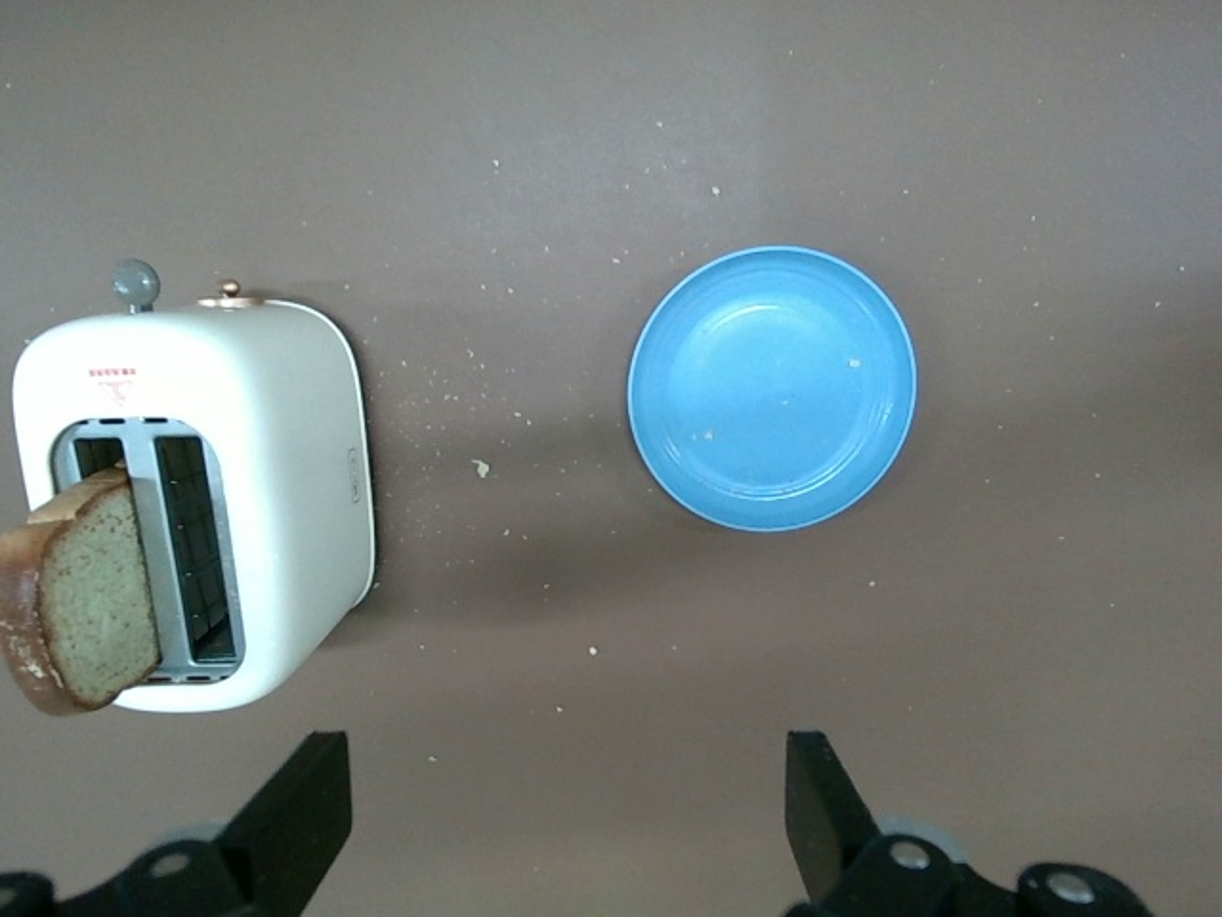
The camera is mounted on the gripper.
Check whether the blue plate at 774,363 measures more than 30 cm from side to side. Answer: no
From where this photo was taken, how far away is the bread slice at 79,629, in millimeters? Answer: 347 mm
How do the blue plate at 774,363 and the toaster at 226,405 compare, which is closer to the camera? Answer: the toaster
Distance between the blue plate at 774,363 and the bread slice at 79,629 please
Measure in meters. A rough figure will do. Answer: 0.43 m
